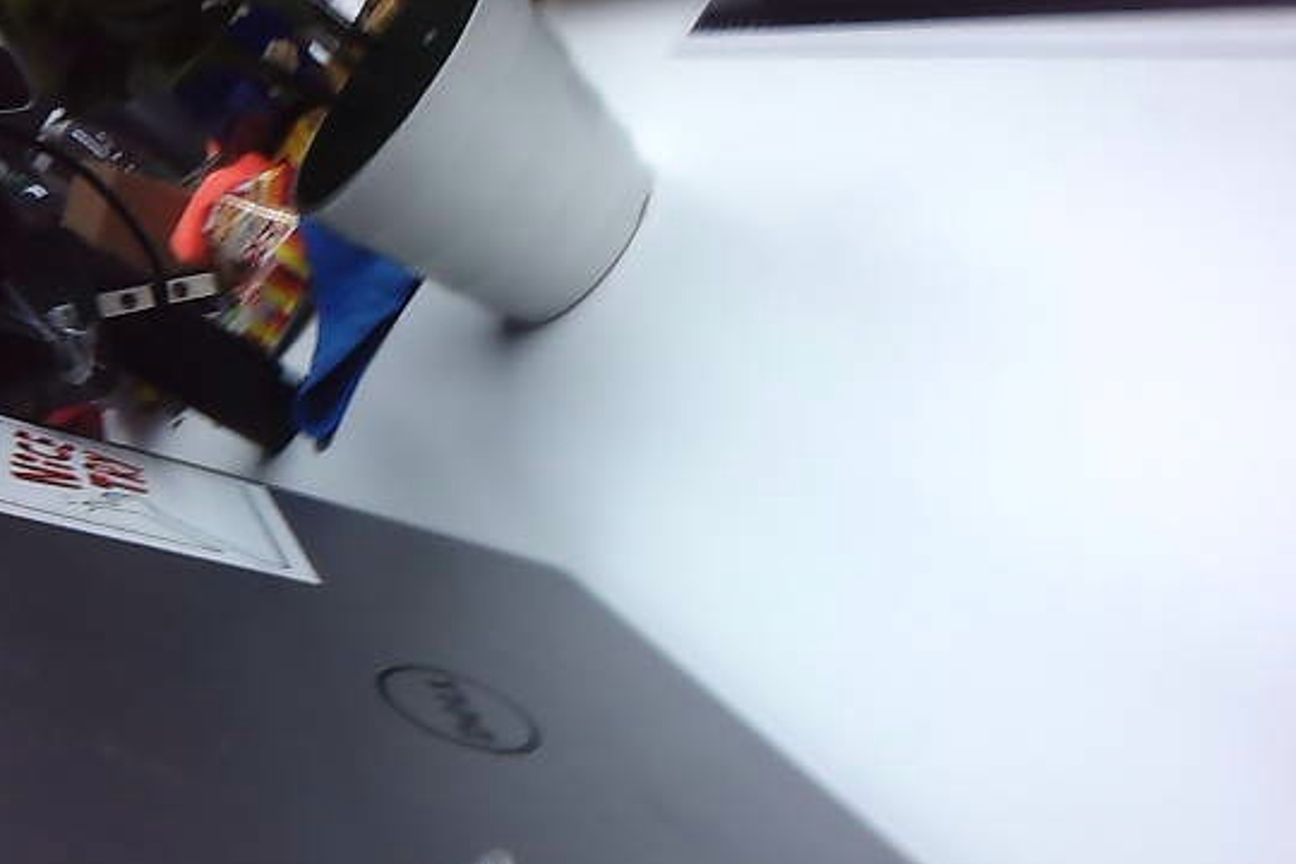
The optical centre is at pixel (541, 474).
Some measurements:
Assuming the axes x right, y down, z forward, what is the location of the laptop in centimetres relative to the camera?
(-6.0, 4.3, 19.2)

